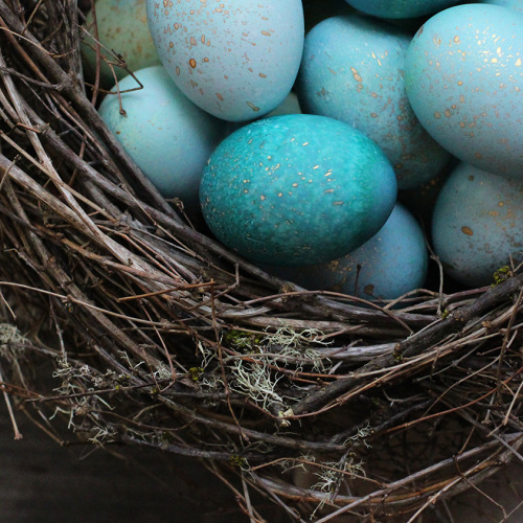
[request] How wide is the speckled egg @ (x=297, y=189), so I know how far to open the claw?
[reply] 1.7 inches
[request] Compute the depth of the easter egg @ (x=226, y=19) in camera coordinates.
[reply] 12.6 inches
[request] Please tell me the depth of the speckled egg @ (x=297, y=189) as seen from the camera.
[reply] 12.4 inches
